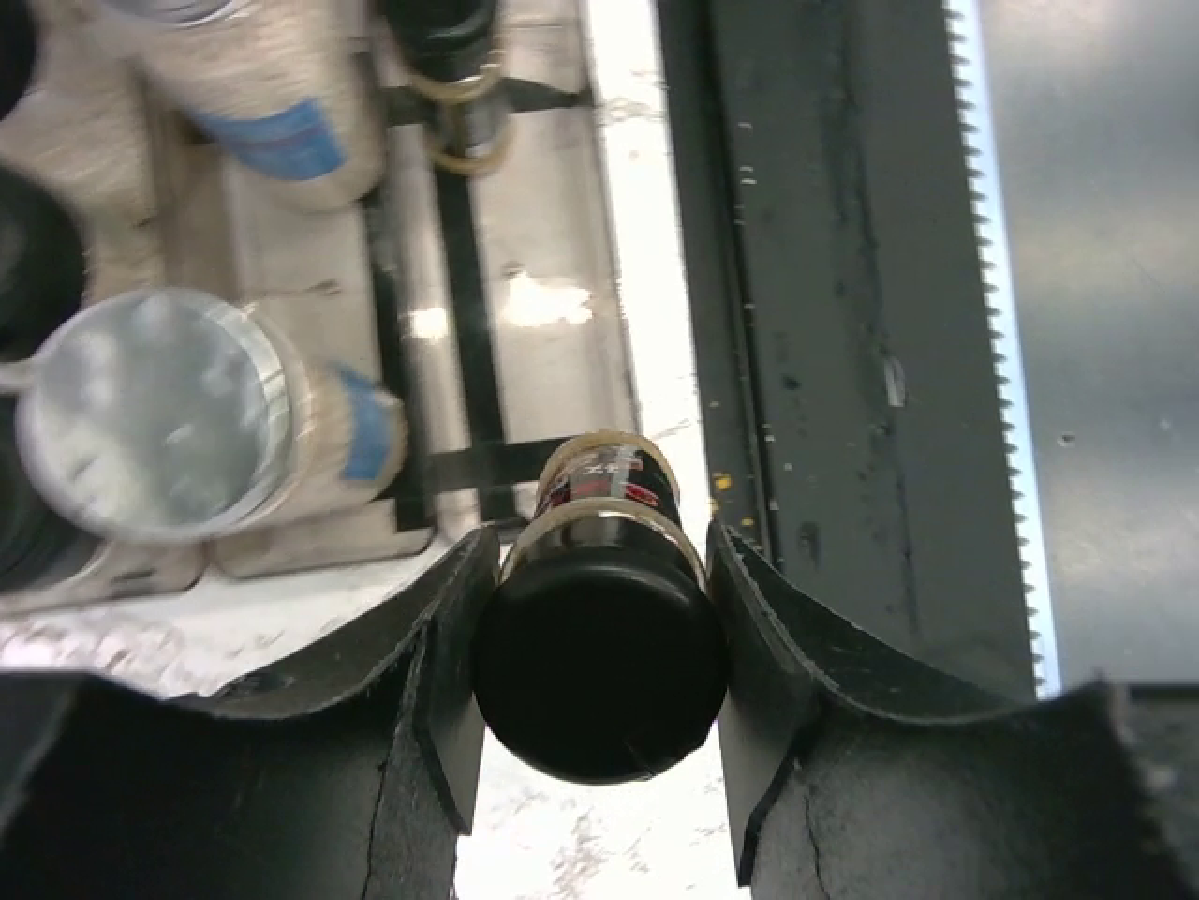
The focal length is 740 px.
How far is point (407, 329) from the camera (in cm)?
32.0
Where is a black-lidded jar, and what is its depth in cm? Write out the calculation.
Pixel: (602, 657)
Opposite edges: (486, 607), (714, 607)
Span in the image = 714 - 486 = 228 px
Actual span ~ 3.6 cm
Distance from the camera = focal length * actual span / span in the image = 740 * 3.6 / 228 = 11.7 cm
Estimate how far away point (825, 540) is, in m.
0.335
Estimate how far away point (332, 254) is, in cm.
31.7
